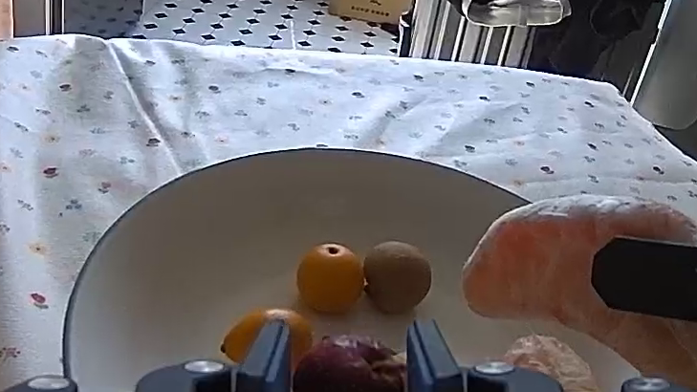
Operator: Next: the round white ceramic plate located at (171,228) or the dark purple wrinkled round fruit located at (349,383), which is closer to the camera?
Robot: the dark purple wrinkled round fruit
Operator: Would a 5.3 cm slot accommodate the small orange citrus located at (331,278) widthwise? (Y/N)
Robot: Y
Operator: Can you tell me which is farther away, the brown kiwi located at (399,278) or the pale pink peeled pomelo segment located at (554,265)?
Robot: the brown kiwi
